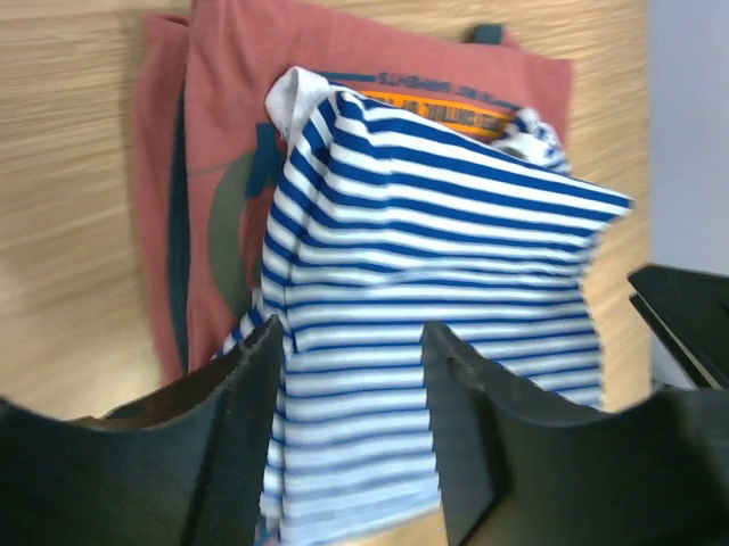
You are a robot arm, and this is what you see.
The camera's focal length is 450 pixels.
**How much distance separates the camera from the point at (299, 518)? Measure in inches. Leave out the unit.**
6.8

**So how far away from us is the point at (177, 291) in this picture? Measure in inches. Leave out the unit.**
6.8

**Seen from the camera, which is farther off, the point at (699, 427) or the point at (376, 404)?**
point at (376, 404)

